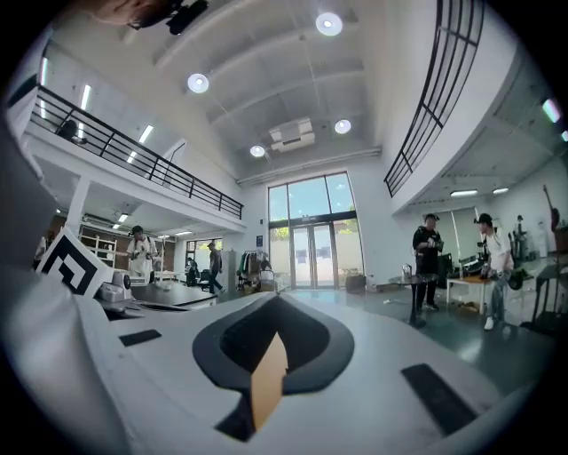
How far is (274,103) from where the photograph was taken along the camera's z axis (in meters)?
3.13

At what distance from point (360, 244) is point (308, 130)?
386.7 cm

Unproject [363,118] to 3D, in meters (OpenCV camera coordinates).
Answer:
(2.704, -3.632, 3.292)

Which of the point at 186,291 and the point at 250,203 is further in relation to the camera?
the point at 250,203

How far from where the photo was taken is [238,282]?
4.64 meters

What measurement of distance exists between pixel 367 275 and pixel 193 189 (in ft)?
18.02

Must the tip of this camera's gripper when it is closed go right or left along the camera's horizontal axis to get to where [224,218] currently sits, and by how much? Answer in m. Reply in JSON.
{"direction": "left", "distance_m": 1.866}

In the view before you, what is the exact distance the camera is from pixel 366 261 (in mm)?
3546

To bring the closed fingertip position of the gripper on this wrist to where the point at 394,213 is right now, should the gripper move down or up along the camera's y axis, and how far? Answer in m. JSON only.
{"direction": "up", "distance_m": 0.473}

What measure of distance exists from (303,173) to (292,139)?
1704 millimetres

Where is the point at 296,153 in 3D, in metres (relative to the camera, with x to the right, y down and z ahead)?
(0.572, -2.903, 4.791)

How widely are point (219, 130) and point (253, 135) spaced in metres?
1.22

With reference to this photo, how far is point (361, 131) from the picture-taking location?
12.489 ft

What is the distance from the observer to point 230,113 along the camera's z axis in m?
3.21

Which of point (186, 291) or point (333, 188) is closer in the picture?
point (186, 291)

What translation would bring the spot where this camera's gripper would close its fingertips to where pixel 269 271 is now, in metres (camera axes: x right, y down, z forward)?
(-0.366, 1.219, 3.643)

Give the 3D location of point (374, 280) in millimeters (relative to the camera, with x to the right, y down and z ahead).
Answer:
(2633, 1496, 3195)

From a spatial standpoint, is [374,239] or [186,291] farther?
[374,239]

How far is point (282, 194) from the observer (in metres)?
5.17

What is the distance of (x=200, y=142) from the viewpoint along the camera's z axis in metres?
3.51

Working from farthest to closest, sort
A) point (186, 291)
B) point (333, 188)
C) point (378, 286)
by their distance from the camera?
point (333, 188) > point (378, 286) > point (186, 291)

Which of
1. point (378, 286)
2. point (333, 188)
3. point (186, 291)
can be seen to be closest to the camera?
point (186, 291)

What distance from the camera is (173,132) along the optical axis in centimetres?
308.2

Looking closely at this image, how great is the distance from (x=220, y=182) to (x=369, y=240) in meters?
5.34

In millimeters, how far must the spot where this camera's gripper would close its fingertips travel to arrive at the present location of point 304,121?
4336

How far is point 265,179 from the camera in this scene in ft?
16.74

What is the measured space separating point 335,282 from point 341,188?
10.423ft
